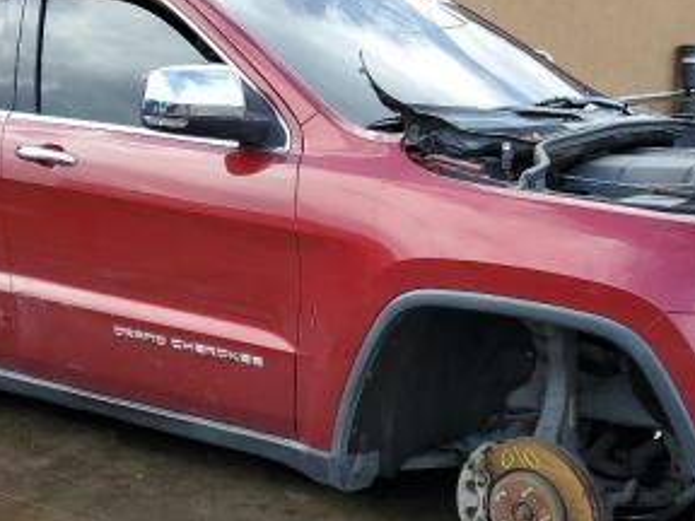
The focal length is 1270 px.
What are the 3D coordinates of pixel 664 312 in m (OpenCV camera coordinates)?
(0.77, 0.13, 3.07)

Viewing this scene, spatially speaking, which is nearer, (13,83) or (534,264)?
(534,264)

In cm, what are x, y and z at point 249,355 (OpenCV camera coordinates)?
(-29, 29, 378)

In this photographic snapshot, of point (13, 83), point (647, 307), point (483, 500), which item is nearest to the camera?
point (647, 307)

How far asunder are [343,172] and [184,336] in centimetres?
76

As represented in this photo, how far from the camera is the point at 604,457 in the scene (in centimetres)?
377

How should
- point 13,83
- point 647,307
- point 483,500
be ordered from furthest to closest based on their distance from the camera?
1. point 13,83
2. point 483,500
3. point 647,307

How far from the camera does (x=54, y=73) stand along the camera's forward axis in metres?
4.33

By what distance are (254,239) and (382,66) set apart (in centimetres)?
77

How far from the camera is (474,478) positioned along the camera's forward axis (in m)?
3.67

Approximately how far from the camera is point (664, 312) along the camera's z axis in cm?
307

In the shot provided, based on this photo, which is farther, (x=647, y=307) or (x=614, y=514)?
(x=614, y=514)

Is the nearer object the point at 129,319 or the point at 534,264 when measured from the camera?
the point at 534,264

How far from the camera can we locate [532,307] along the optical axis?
326cm

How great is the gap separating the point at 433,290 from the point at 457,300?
0.24 feet

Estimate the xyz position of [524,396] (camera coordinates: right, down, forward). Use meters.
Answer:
(0.53, 0.41, 3.80)

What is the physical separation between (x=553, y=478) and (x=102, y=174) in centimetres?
171

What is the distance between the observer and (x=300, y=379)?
3679 mm

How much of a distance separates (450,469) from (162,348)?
1077 mm

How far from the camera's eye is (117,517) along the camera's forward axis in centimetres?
401

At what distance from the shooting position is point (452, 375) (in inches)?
151

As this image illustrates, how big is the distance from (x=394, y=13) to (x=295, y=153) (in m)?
1.04

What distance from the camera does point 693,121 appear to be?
4.27m
